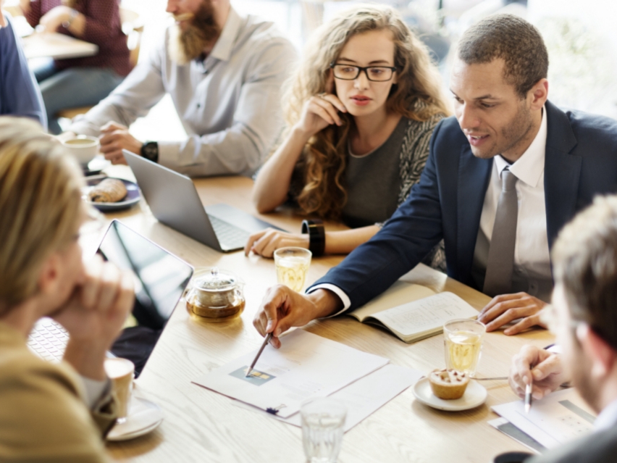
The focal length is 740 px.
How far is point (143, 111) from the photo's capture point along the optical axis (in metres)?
3.14

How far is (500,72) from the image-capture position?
5.78 feet

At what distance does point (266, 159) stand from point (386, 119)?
60 cm

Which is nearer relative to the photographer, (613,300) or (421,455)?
(613,300)

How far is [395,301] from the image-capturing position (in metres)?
1.72

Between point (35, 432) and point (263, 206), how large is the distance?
169 cm

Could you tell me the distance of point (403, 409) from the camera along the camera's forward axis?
4.15 feet

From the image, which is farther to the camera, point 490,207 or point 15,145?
point 490,207

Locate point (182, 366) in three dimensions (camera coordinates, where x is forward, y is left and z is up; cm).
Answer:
(139, 24, -26)

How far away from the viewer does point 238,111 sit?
2791 mm

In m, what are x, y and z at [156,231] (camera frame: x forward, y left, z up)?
(2.10, 0.44, 0.00)

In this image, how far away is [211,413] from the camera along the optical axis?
4.06 ft

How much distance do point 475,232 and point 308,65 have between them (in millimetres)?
833

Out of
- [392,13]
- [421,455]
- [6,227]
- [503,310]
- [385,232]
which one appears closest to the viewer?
[6,227]

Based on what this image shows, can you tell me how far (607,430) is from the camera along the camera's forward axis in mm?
805

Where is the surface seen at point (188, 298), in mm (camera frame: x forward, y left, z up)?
(1612, 264, -146)

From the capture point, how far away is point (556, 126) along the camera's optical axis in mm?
1836

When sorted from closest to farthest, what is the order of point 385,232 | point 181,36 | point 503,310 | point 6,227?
point 6,227 < point 503,310 < point 385,232 < point 181,36

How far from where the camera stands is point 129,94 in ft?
10.1

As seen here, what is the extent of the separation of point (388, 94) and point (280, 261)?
823 millimetres

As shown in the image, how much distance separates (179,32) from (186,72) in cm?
19

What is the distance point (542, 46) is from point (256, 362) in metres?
1.04

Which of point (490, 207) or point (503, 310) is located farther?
point (490, 207)
